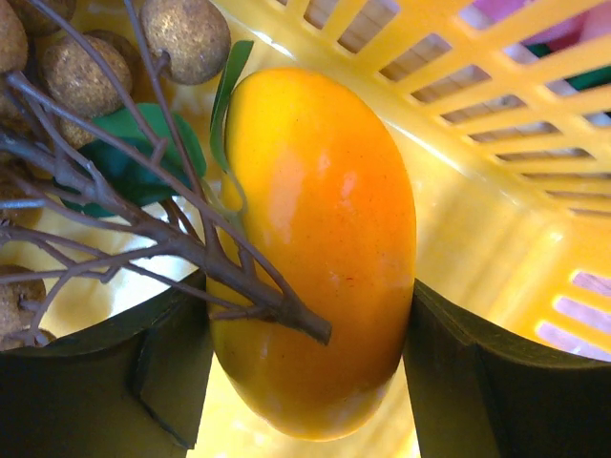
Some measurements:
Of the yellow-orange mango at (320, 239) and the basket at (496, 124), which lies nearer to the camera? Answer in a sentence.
Of the basket at (496, 124) and the yellow-orange mango at (320, 239), the one nearer the lens is the yellow-orange mango.
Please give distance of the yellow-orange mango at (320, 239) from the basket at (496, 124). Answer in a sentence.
The distance separating the yellow-orange mango at (320, 239) and the basket at (496, 124) is roughly 0.077 meters.
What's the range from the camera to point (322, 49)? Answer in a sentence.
Seen from the camera, point (322, 49) lies at a depth of 0.139 meters.
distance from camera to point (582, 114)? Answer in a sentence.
From the viewpoint of this photo, point (582, 114) is 0.098 meters away.
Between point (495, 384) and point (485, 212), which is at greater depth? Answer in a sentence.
Measured from the camera, the farther of point (495, 384) and point (485, 212) is point (485, 212).
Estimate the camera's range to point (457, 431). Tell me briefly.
The camera sees point (457, 431) at a depth of 0.085 meters.
